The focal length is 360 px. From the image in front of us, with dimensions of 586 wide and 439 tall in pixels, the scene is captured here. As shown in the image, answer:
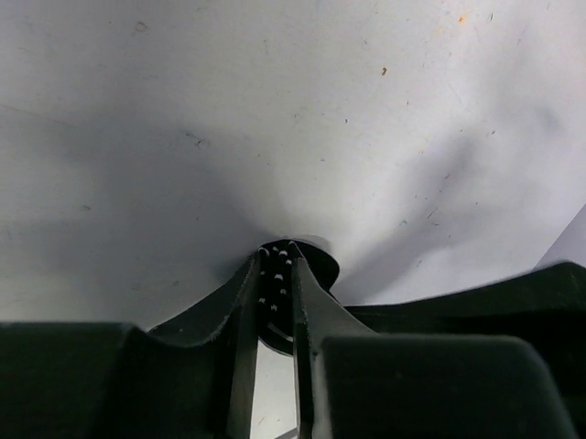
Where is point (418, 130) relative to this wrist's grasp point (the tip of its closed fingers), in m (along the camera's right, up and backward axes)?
(0.066, 0.061, -0.020)

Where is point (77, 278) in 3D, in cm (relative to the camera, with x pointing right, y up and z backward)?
(-6.4, -1.7, -10.7)

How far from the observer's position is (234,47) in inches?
3.79

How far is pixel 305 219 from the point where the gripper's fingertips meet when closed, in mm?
23

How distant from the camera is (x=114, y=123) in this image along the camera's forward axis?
89mm

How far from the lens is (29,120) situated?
0.078m

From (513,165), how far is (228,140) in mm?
244

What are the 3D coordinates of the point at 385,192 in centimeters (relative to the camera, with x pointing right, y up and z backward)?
(4.8, 1.5, -18.3)

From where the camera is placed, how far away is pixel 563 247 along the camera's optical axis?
607 millimetres

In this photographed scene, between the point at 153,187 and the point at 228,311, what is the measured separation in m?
0.044

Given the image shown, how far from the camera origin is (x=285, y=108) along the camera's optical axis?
11.7cm

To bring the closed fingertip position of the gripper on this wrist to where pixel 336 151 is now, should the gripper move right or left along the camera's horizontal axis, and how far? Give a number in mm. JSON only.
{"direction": "right", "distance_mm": 24}

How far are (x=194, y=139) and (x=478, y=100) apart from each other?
156 millimetres

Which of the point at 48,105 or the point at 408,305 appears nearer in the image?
the point at 48,105

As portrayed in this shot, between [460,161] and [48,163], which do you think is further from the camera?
[460,161]

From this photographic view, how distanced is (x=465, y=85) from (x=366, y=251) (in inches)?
3.88

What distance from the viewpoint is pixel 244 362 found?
3.73 inches

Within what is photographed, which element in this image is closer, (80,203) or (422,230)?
(80,203)

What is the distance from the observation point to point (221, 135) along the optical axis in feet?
0.357

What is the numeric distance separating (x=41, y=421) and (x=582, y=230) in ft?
2.481

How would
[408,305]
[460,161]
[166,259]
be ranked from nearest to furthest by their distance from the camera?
[166,259]
[408,305]
[460,161]

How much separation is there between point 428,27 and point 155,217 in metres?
0.121

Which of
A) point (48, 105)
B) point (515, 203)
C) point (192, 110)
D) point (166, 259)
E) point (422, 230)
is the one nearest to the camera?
point (48, 105)

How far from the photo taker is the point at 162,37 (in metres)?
0.085

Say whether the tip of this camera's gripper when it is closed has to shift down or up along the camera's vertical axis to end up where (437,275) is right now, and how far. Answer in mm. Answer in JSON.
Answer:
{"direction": "down", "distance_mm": 29}

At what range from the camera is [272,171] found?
0.423ft

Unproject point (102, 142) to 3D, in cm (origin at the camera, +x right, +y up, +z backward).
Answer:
(-4.8, 2.0, -9.0)
